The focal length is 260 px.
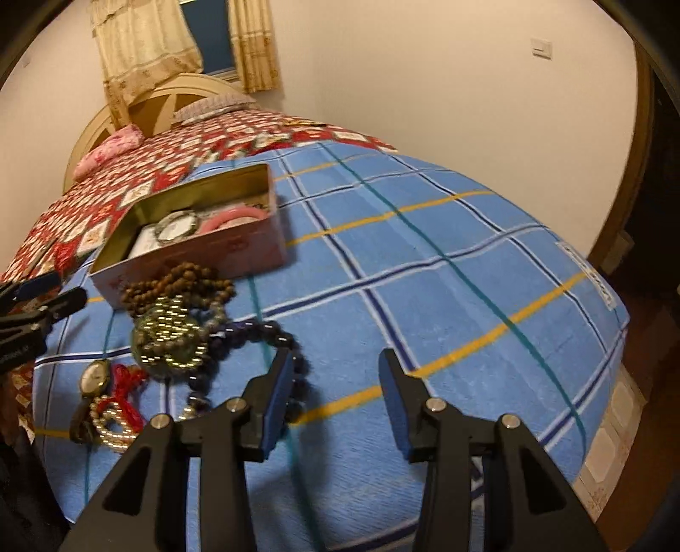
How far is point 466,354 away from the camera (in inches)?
5.57

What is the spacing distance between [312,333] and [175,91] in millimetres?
2377

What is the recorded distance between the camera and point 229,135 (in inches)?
28.87

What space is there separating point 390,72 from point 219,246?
170.4cm

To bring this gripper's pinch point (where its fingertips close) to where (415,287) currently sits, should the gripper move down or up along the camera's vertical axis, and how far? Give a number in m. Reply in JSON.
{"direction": "up", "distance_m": 0.038}

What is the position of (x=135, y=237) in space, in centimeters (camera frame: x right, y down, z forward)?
(-25.7, -6.9, 26.5)

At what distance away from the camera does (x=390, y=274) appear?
0.642 ft

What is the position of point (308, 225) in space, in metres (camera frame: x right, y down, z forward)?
(-0.023, -0.064, 0.255)

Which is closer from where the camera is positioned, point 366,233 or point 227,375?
point 227,375

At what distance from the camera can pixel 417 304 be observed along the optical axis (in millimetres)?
174

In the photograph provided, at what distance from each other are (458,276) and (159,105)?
2414 millimetres

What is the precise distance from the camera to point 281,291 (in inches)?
7.65

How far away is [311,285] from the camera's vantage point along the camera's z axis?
196 millimetres

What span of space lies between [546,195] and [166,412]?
1.298 meters

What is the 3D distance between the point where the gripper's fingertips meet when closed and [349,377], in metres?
0.022

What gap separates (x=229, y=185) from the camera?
11.66 inches

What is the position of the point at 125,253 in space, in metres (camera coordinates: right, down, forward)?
(-0.247, -0.044, 0.238)

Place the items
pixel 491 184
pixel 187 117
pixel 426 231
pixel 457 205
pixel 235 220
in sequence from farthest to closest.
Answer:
1. pixel 187 117
2. pixel 491 184
3. pixel 235 220
4. pixel 457 205
5. pixel 426 231

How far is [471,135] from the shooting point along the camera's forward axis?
3.203 feet

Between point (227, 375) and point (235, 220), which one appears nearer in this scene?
point (227, 375)

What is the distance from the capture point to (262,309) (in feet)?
0.605

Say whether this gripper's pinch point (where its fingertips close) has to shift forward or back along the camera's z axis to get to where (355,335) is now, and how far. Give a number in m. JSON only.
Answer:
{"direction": "forward", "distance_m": 0.033}

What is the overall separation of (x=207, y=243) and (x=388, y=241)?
153 mm

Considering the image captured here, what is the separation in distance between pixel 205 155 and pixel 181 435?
1.916 feet

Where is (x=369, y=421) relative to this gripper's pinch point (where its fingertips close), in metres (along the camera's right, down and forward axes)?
(0.019, 0.033, -0.006)

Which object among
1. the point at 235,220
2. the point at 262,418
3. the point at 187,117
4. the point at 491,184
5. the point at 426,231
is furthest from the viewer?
the point at 187,117

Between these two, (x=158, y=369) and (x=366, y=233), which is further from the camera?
(x=366, y=233)
